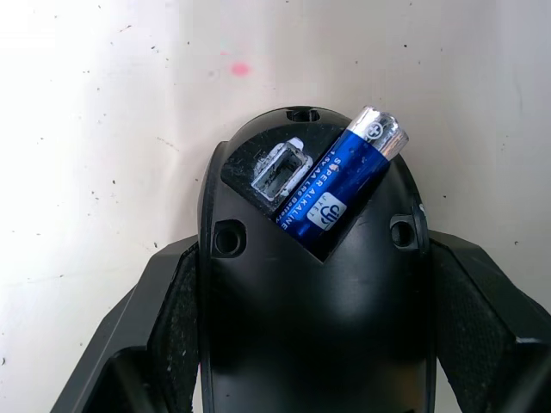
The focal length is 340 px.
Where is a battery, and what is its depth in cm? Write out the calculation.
Pixel: (360, 154)
Endpoints: (291, 235), (393, 117)
Size in the image = sqrt((393 - 291)^2 + (235 - 117)^2) = 156 px
Real size: about 3.6 cm
Distance = focal length * real size / size in the image = 340 * 3.6 / 156 = 7.8 cm
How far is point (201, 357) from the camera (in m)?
0.080
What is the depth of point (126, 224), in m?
0.107
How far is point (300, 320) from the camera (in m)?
0.077
